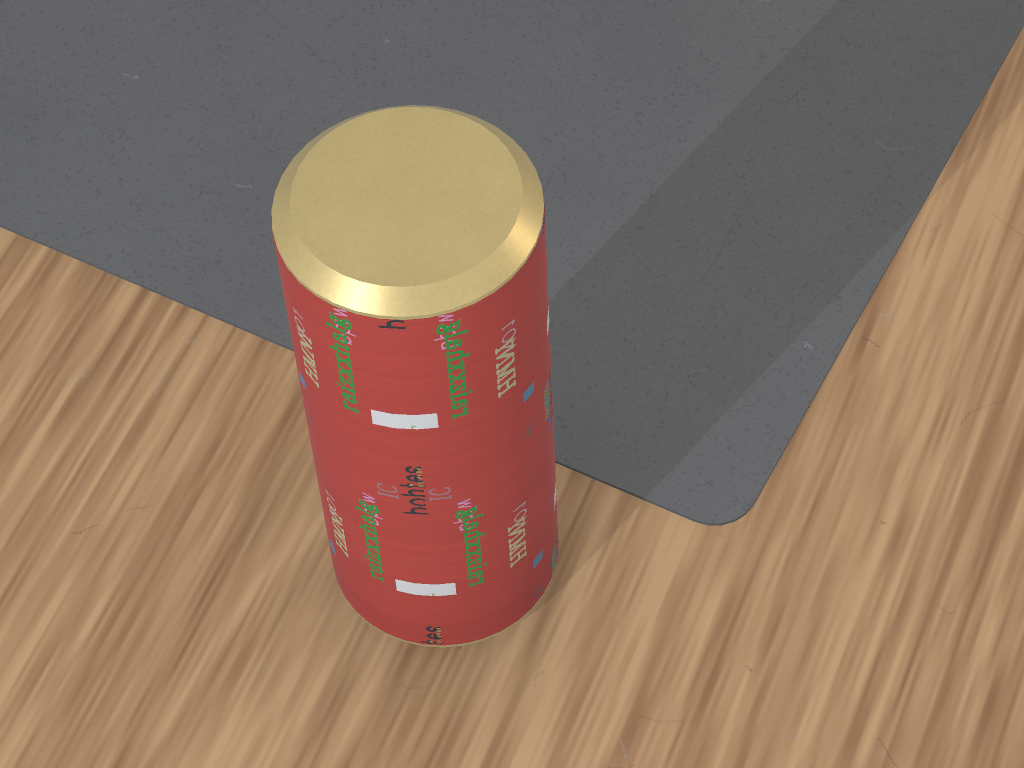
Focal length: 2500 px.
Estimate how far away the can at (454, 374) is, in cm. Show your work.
Physical size ~ 5.2 cm
Opposite edges: (300, 381), (550, 370)
Apparent size = sqrt((550 - 300)**2 + (381 - 370)**2) = 250 px
Distance from the camera = focal length * physical size / apparent size = 2500 * 5.2 / 250 = 52.0 cm
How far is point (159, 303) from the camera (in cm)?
63.9
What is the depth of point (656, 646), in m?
0.58
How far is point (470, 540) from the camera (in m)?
0.54
